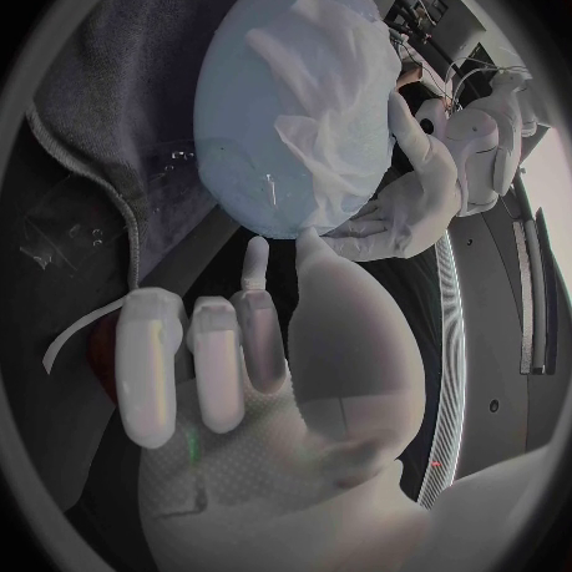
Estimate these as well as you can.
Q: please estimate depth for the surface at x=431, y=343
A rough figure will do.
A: I'd say 107 cm.
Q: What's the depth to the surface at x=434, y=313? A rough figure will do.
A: It's about 120 cm away.
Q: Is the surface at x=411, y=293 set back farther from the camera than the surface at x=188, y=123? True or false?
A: True.
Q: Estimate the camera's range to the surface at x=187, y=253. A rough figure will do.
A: Roughly 23 cm.
